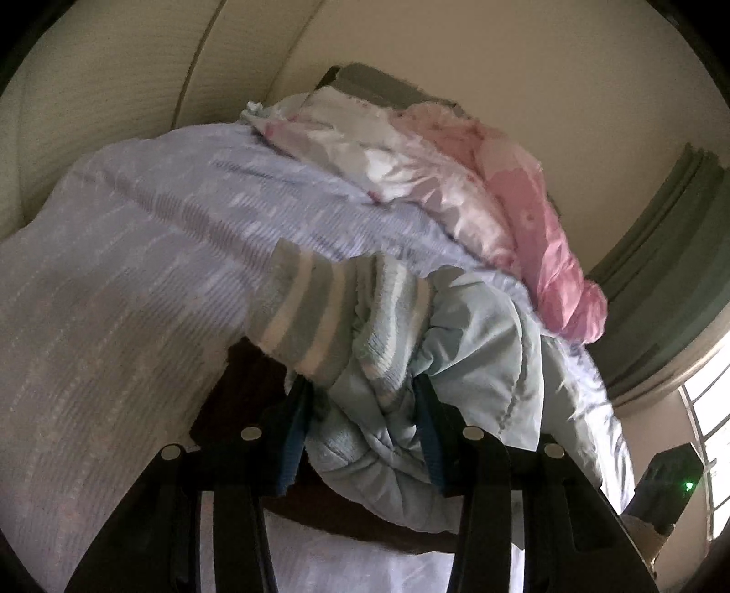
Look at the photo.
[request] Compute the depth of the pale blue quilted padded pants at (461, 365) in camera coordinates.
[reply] 11.9 centimeters.
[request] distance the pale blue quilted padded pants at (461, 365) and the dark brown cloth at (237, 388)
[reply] 17.1 centimeters.
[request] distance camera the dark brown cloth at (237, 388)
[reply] 20.4 centimeters.
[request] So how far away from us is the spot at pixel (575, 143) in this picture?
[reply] 131.4 centimeters.
